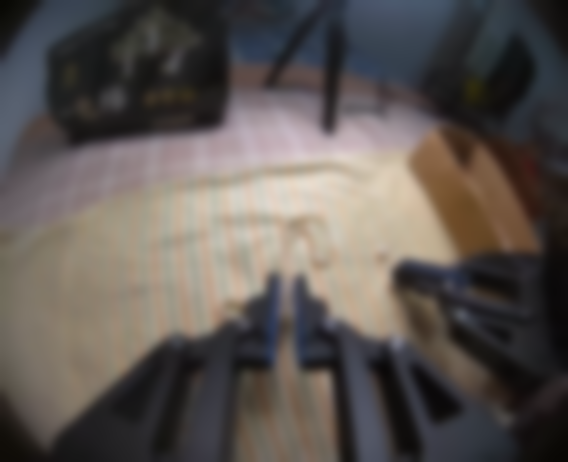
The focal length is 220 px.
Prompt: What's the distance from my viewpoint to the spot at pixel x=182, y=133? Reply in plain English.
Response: 19.8 centimetres or so.

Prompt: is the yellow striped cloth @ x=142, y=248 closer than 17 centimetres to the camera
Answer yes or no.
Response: yes

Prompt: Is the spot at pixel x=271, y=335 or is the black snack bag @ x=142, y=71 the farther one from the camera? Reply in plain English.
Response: The black snack bag @ x=142, y=71, by depth.

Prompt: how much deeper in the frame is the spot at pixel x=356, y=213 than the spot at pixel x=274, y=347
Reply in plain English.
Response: I'd say 11.1 centimetres.

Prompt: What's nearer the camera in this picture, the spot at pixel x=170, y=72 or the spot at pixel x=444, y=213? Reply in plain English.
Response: the spot at pixel x=170, y=72

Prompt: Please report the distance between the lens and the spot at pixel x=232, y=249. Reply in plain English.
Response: Maybe 14.9 centimetres.

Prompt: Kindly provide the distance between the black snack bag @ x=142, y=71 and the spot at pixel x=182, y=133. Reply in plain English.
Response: Around 8.5 centimetres.

